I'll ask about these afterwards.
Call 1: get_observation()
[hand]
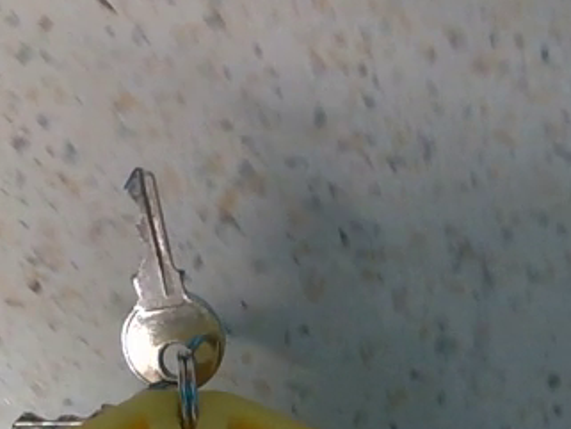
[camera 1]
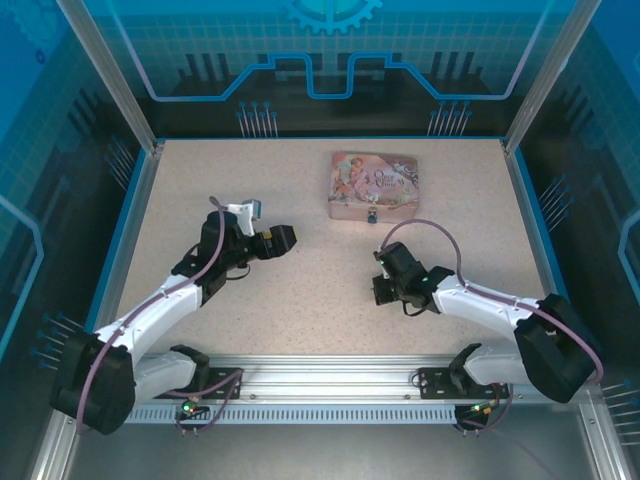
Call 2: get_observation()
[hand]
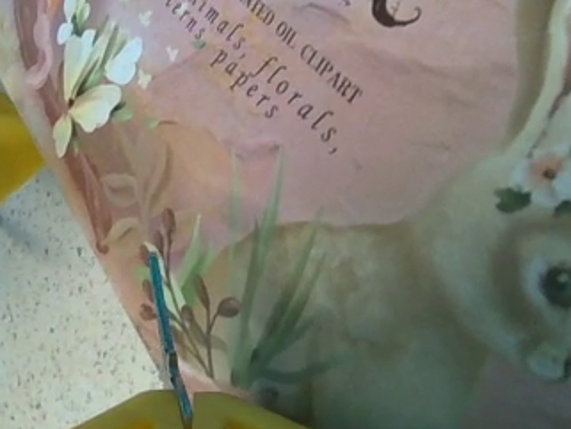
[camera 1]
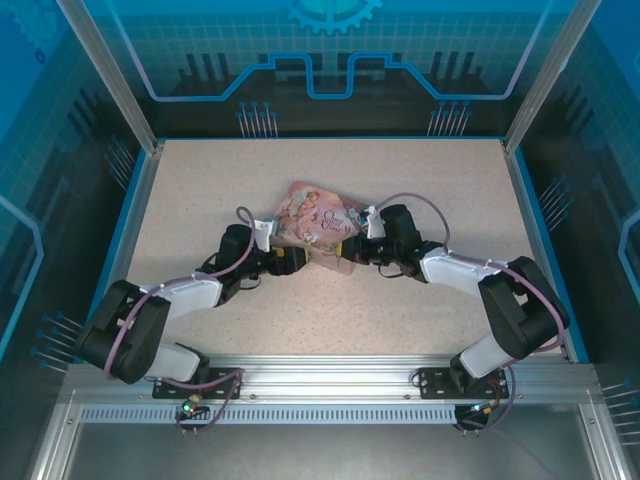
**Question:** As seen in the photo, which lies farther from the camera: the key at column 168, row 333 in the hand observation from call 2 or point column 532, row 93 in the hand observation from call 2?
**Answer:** The key at column 168, row 333 in the hand observation from call 2 sits farther back.

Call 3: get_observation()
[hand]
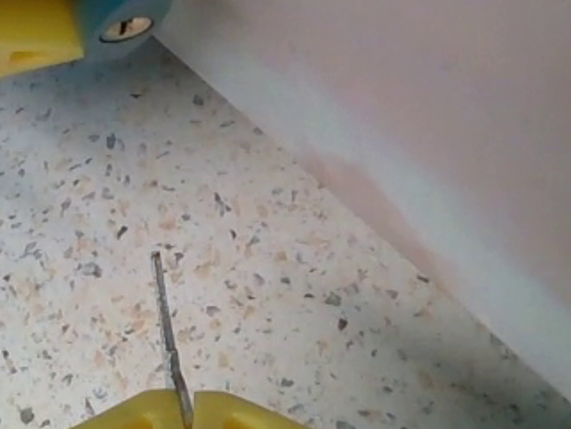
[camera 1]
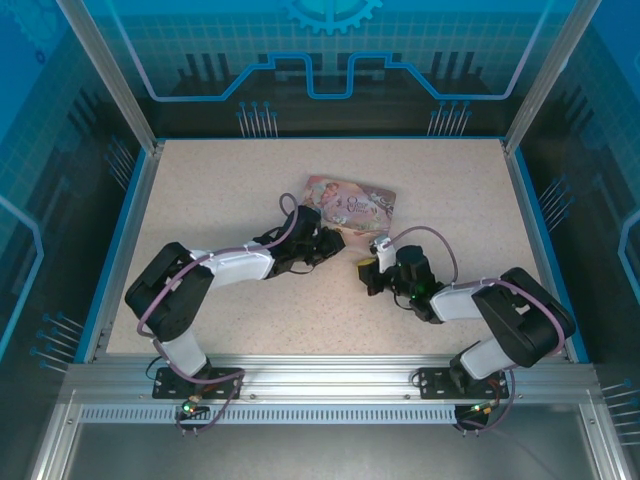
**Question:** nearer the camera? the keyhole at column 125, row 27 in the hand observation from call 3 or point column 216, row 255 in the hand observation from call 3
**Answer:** Closer: the keyhole at column 125, row 27 in the hand observation from call 3

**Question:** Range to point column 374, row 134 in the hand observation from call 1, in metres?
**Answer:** About 0.125 m.

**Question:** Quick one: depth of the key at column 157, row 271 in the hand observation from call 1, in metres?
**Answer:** About 0.100 m from the camera.

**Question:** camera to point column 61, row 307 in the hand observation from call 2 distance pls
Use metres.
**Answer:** It's about 0.296 m away.

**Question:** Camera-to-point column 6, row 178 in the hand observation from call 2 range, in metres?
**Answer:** Maybe 0.213 m.

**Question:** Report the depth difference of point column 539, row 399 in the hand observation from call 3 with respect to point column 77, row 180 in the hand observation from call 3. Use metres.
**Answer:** Just about -0.048 m.

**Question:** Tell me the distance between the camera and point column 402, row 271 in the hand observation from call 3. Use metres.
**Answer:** Estimated at 0.152 m.

